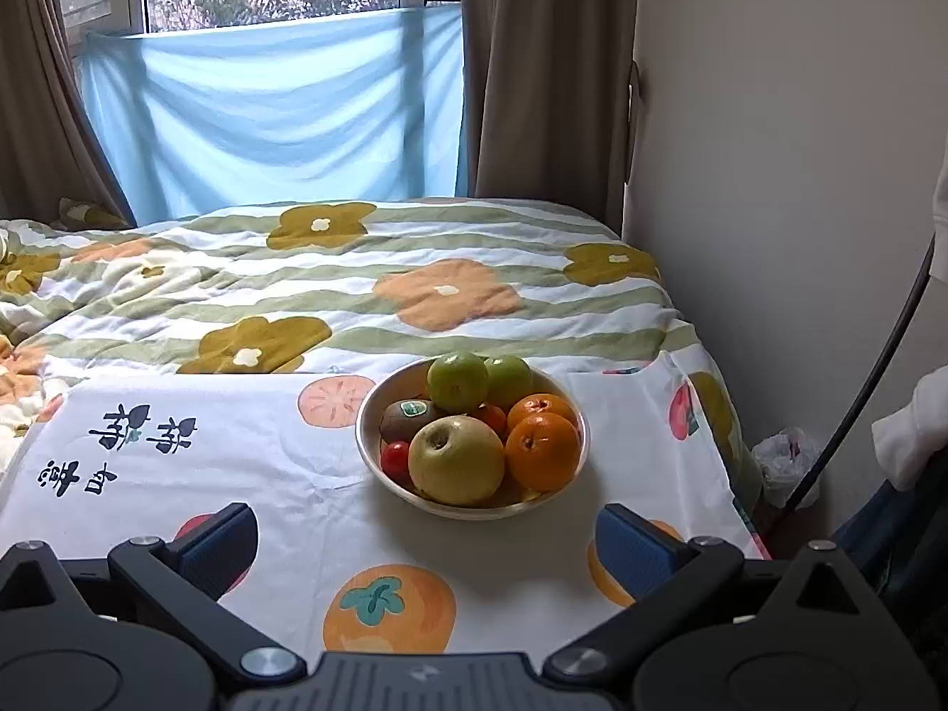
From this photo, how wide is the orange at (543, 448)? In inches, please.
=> around 2.1 inches
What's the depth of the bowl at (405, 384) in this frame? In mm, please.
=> around 496 millimetres
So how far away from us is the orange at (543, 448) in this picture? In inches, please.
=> around 14.4 inches
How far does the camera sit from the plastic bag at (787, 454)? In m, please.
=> around 0.771 metres
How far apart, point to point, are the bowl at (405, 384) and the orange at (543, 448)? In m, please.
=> around 0.171 metres
